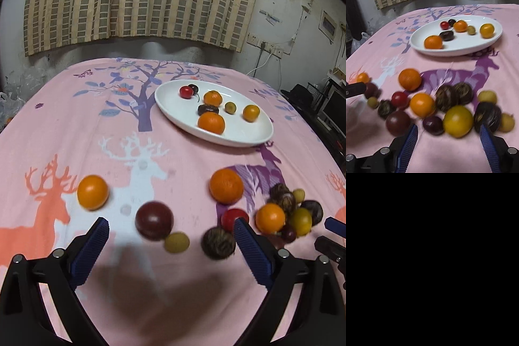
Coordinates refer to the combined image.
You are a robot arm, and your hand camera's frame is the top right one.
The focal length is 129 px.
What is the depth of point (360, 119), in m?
0.215
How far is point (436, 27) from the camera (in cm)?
40.0
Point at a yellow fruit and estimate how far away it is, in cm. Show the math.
Location: (458, 121)
Endpoints: (450, 135), (466, 108)
Apparent size = √((466 − 450)² + (135 − 108)²) = 31 px
Actual size ≈ 3.8 cm
Distance = focal length × actual size / apparent size = 129 × 3.8 / 31 = 15.8 cm
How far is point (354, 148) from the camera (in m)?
0.171
